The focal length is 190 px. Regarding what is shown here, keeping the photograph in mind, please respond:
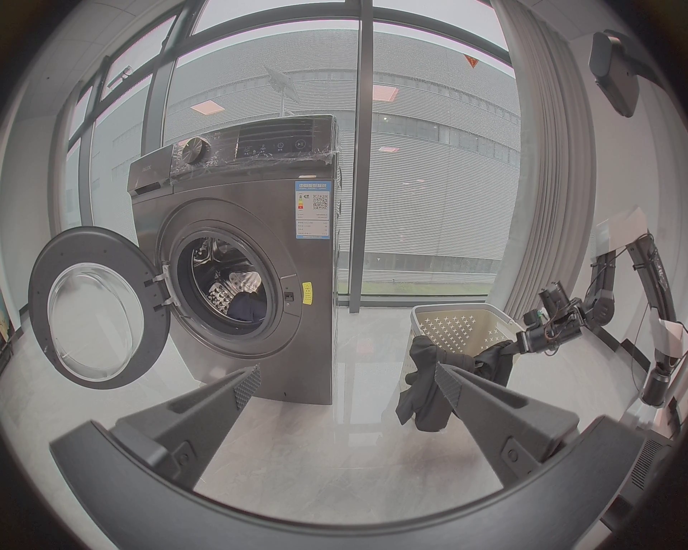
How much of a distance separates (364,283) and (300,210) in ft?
3.144

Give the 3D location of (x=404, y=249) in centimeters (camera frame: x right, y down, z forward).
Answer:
(39.2, -15.6, 115.1)

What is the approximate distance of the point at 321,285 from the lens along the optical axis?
391mm

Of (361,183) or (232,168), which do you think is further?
(361,183)

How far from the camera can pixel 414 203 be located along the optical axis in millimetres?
1022

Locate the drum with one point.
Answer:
[240, 286]

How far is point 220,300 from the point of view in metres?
0.557

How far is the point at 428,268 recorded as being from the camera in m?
1.214

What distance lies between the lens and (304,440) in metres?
0.462

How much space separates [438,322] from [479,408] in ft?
2.151

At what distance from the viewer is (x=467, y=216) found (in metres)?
1.051

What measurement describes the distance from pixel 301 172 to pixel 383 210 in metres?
0.822

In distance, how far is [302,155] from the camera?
0.285 metres

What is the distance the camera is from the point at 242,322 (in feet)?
1.733

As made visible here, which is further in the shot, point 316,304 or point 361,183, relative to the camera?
point 361,183

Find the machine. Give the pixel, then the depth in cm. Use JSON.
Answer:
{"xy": [243, 251], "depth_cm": 36.9}

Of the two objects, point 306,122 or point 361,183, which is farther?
point 361,183

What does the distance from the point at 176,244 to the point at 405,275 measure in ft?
3.972

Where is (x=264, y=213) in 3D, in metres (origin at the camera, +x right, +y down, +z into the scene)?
(-0.154, -0.117, 0.336)
